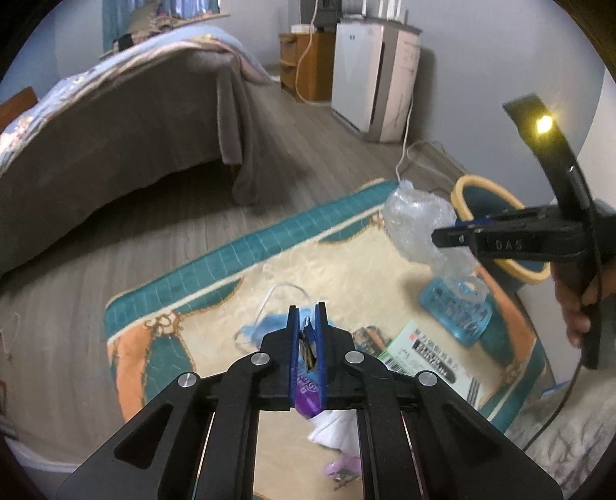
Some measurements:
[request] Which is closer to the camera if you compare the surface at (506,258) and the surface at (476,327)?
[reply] The surface at (506,258)
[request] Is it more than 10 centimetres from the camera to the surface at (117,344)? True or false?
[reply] True
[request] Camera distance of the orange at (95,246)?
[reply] Not in this picture
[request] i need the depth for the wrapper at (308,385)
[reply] 18.6 centimetres
